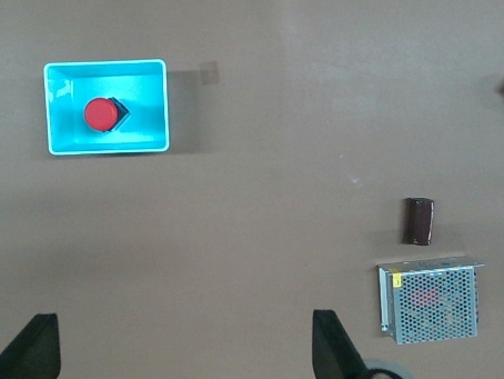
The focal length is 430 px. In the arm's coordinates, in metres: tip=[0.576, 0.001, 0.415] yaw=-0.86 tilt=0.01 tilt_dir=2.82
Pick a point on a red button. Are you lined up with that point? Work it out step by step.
Red button: at (99, 112)
Spot straight below the gripper: (210, 176)
Offset right in the picture ≈ -0.126 m
Offset up in the picture ≈ 0.088 m
Picture right, in the arm's axes = (cos(yaw), sin(yaw)) = (cos(-0.86), sin(-0.86)) = (0.652, -0.758)
Picture up, in the arm's axes = (-sin(yaw), cos(yaw)) = (0.758, 0.652)
Move = offset right × picture right + offset up × picture up = -0.126 × (0.652, -0.758) + 0.088 × (0.758, 0.652) = (-0.015, 0.153) m
New position = tip + move = (0.576, 0.001) + (-0.015, 0.153) = (0.561, 0.154) m
Length of the move = √((-0.015)² + 0.153²) = 0.154 m
Lined up (within 0.02 m)? 0.154 ≥ 0.02, so no
